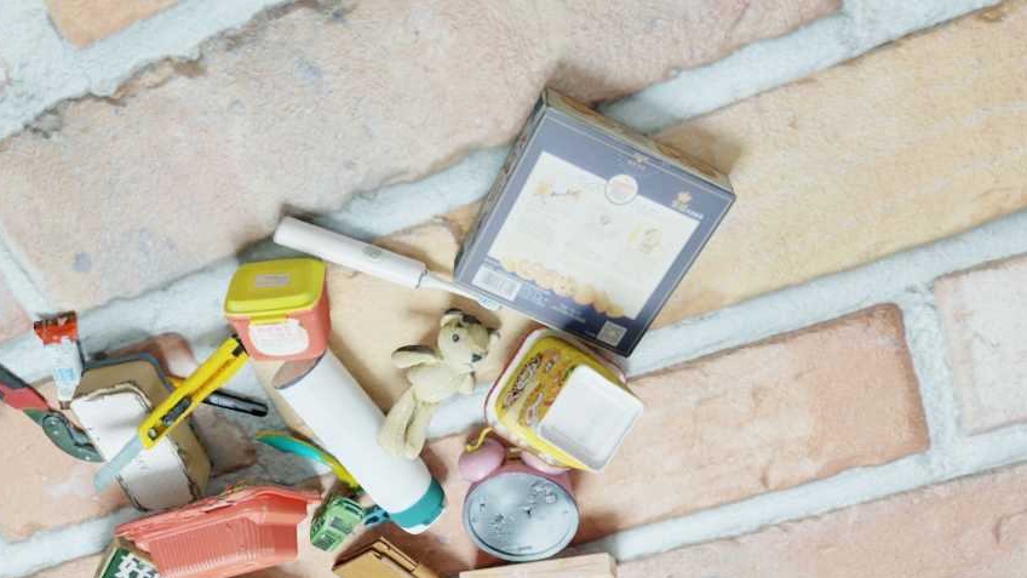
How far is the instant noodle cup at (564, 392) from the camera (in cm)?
101.3
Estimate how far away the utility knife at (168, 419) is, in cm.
108.5
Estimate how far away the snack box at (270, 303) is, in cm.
104.0
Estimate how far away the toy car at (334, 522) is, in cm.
119.8
